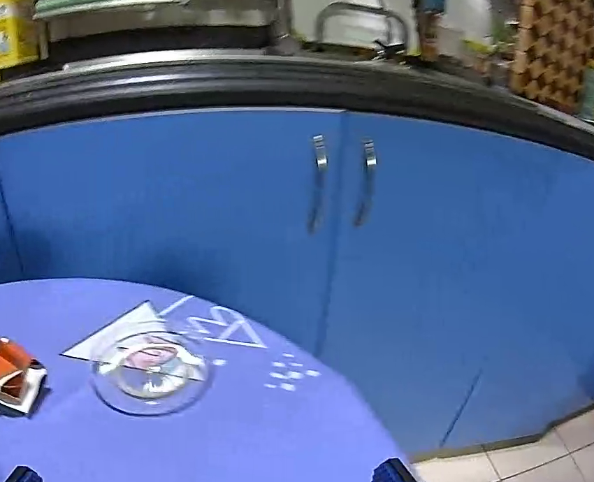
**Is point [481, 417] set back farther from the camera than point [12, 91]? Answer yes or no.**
Yes

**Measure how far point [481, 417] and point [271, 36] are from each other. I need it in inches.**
36.1 inches

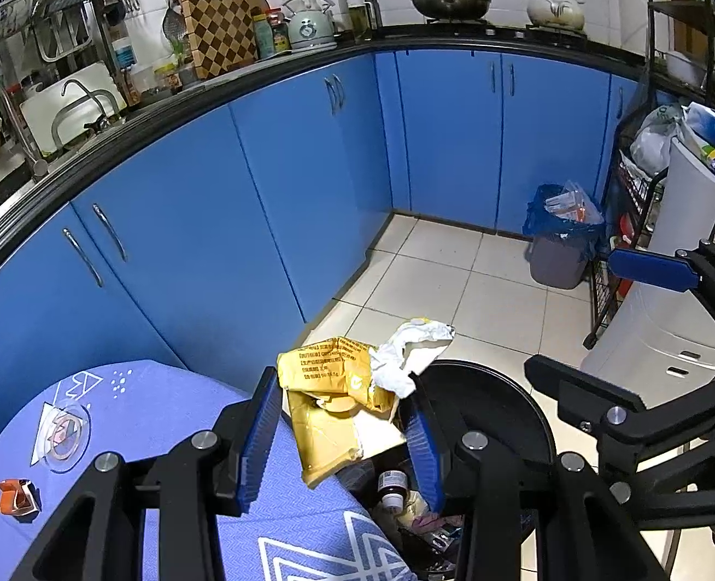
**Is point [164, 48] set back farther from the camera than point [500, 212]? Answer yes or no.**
No

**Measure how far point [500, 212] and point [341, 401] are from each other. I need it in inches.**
51.6 inches

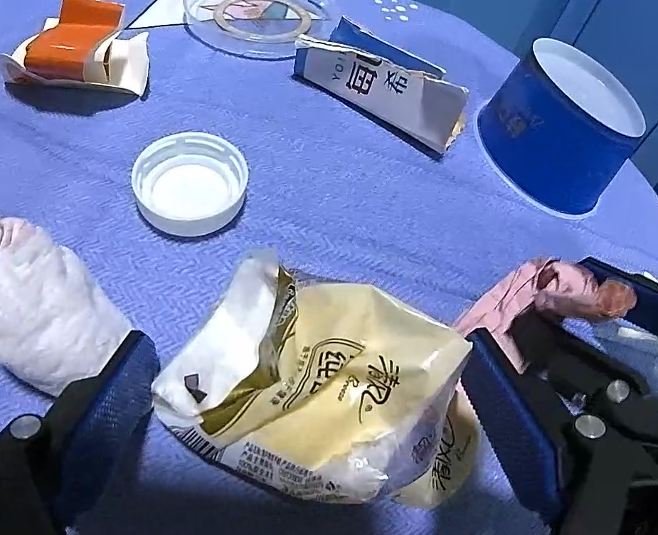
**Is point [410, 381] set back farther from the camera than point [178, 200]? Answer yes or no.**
No

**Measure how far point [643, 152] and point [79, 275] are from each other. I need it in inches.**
60.0 inches

